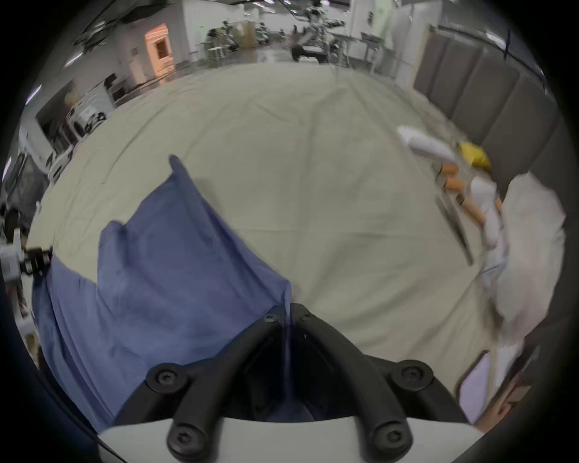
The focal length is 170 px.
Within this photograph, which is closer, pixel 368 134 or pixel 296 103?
pixel 368 134

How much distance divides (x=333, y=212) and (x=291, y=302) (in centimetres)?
8.4

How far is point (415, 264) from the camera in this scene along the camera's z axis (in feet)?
0.419

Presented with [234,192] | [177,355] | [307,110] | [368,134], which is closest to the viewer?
[177,355]

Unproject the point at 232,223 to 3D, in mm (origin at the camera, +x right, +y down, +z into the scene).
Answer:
(-48, -7, 141)

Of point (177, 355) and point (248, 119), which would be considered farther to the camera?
point (248, 119)

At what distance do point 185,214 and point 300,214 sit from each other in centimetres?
10.9

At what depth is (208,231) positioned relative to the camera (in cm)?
13.4

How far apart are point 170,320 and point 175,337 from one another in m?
0.015

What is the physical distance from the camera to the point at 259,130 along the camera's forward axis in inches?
7.78

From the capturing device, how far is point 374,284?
122mm

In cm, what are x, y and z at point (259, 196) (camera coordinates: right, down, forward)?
(-2.8, -3.2, 15.3)

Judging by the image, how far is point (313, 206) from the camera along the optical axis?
14.9cm

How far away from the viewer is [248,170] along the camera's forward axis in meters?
0.167

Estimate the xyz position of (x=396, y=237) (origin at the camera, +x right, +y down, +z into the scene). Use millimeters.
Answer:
(98, 5, 139)

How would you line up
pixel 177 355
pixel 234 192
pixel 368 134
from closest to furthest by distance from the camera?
pixel 177 355, pixel 234 192, pixel 368 134

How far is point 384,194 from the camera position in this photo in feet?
0.517

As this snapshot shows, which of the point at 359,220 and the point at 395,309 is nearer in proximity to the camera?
the point at 395,309

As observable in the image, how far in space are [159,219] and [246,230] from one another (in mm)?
97

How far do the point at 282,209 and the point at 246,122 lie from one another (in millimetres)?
158

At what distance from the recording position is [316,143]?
7.32 inches

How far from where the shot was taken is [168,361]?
92 mm
